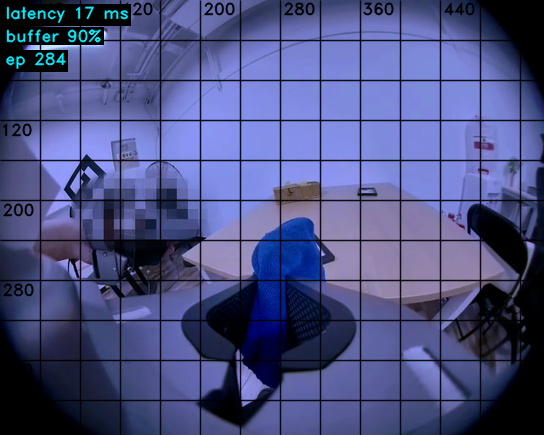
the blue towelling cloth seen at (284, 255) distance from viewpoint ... 10 cm.
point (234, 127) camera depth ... 141 cm.
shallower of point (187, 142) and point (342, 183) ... Point (342, 183).
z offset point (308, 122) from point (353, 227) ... 63 cm.
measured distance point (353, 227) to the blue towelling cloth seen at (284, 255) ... 42 cm.
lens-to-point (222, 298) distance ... 7 cm.
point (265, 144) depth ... 132 cm.
